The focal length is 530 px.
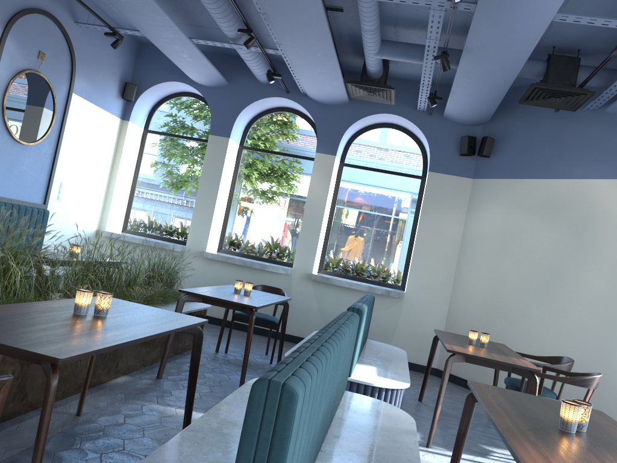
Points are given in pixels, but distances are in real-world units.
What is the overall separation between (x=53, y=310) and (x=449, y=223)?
221 inches

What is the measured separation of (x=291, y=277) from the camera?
7499 mm

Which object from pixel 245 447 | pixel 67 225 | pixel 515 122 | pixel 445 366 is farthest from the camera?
pixel 67 225

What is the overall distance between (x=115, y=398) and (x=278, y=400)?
2.89 m

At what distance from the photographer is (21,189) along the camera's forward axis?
628 cm

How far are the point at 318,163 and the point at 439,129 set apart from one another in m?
1.73

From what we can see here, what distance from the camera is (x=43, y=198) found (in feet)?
21.9

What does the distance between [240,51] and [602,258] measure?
188 inches

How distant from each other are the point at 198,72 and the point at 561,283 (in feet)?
17.3

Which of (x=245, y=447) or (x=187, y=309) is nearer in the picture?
(x=245, y=447)

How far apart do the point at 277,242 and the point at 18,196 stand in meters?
3.50

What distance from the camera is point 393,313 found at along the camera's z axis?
724cm

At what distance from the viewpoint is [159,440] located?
3.18 meters

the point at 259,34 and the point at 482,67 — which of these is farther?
the point at 259,34

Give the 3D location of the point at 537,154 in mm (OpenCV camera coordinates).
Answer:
(2782, -939, 6483)

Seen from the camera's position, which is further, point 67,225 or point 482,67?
point 67,225

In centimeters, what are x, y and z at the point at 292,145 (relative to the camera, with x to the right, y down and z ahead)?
(-24, -131, 815)

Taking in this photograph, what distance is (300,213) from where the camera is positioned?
26.4 ft

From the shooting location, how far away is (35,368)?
3.16m

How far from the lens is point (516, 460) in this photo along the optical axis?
5.72ft

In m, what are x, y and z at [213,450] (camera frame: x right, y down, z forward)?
(-0.37, 0.85, 2.07)

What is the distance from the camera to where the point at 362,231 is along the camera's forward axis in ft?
25.9

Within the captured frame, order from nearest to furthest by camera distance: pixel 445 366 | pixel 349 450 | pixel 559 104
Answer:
pixel 349 450 < pixel 445 366 < pixel 559 104
